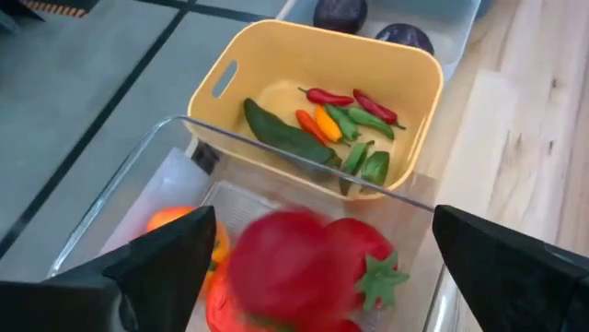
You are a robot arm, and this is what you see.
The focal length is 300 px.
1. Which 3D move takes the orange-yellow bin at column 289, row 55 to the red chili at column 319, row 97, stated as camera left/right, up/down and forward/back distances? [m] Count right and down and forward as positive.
[+0.034, +0.043, +0.010]
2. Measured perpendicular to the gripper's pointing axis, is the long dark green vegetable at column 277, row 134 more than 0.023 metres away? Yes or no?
Yes.
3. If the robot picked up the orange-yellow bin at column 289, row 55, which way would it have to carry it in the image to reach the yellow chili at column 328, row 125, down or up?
down
